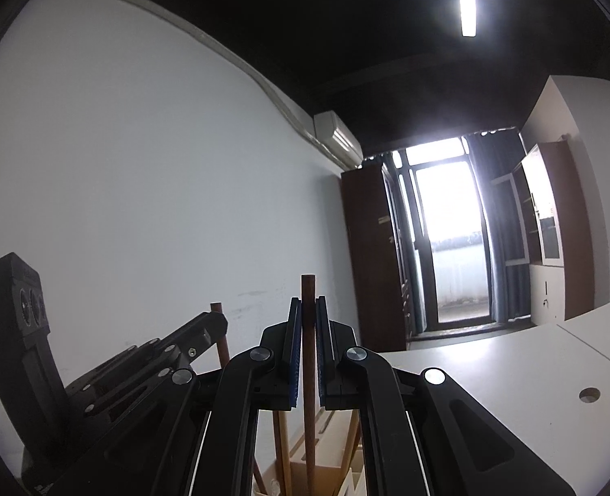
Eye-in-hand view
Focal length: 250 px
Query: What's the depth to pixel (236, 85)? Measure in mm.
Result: 1121
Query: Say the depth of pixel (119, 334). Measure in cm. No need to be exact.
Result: 51
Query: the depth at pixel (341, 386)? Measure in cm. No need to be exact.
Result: 7
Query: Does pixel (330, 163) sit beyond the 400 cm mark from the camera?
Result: no
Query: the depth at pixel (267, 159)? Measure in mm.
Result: 1284
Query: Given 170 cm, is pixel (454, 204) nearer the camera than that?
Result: no
